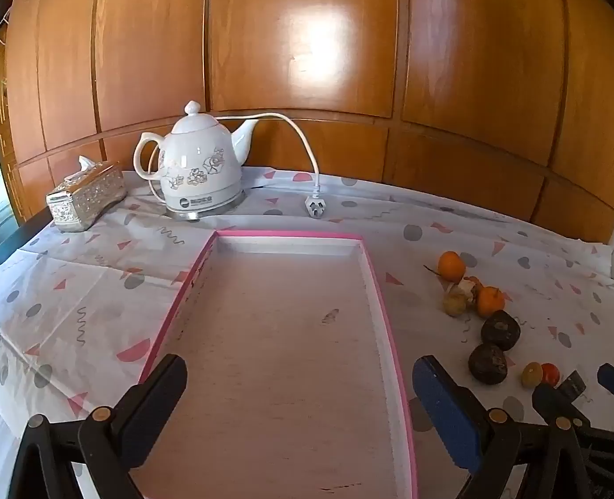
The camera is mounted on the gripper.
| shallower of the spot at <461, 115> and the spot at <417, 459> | the spot at <417, 459> |
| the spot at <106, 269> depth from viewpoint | 306 mm |
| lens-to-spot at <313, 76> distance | 437 mm |
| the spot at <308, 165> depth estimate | 535 mm |
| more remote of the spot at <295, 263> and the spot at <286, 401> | the spot at <295, 263> |
